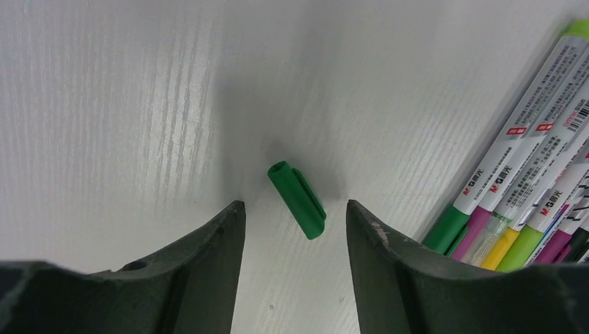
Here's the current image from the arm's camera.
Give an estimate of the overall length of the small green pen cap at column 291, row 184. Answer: 0.042 metres.
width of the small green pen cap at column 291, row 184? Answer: 0.014 metres.
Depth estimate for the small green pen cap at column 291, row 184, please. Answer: 0.141 metres.
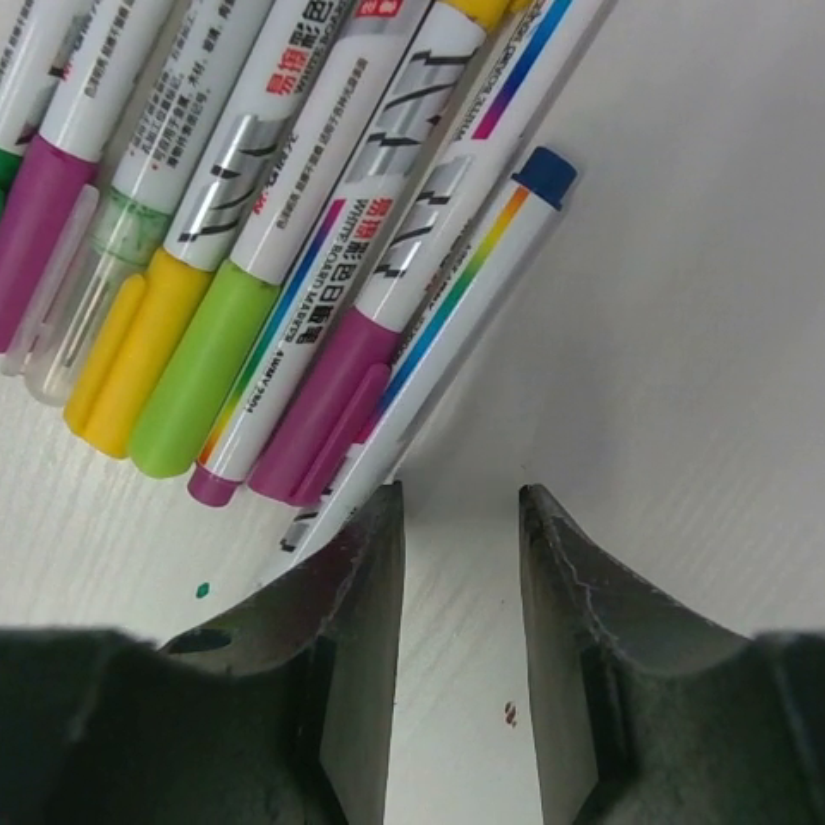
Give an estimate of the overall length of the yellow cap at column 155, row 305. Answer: 0.038 metres.
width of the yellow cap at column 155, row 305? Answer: 0.012 metres.
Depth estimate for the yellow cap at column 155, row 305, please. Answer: 0.132 metres.
